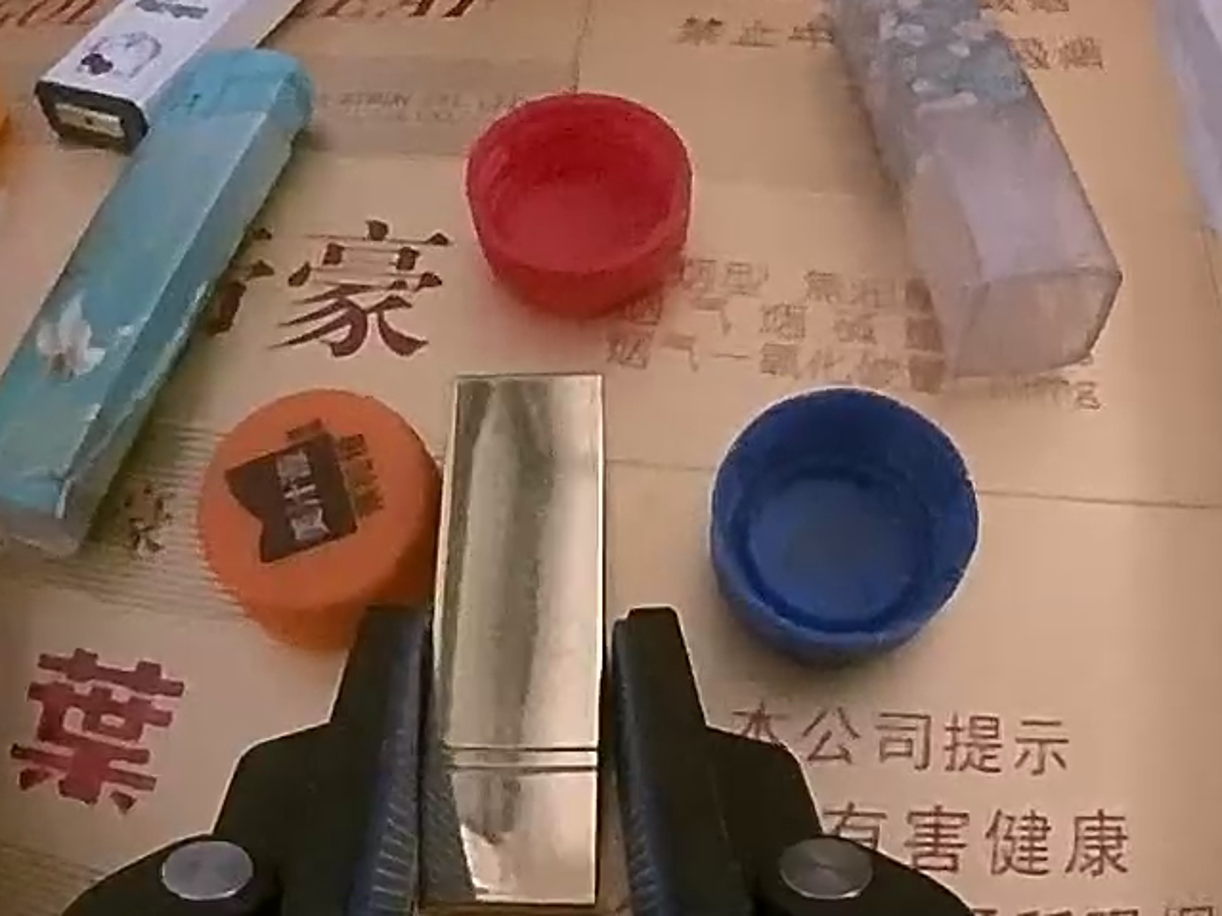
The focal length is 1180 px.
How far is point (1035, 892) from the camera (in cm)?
11.2
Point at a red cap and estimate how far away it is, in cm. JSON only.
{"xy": [580, 199], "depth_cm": 16.0}
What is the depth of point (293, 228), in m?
0.172
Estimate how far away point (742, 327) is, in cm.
15.6
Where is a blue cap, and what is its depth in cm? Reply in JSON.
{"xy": [848, 511], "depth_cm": 13.2}
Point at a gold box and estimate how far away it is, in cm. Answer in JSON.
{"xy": [523, 559], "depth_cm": 12.4}
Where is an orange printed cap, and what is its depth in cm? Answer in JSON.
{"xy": [322, 501], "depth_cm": 13.4}
